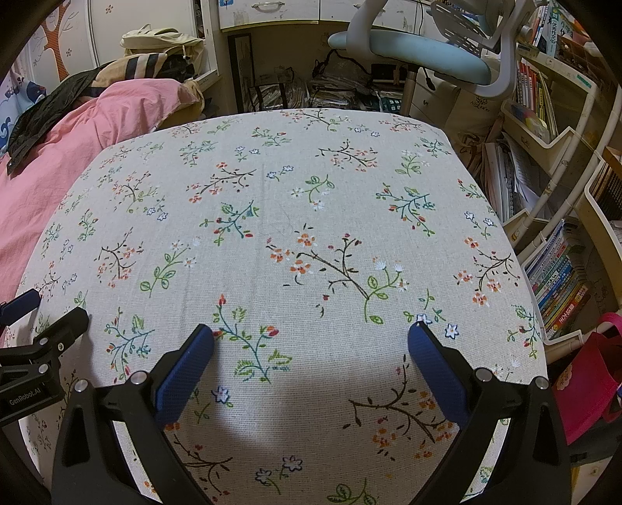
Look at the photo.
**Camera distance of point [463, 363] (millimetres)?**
About 70 millimetres

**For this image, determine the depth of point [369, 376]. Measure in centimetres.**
About 10.2 centimetres

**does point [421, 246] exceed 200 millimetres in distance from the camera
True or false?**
False

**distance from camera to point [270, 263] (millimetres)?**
About 138 millimetres

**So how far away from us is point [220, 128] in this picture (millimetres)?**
About 241 millimetres

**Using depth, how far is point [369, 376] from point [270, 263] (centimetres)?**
About 8.2 centimetres

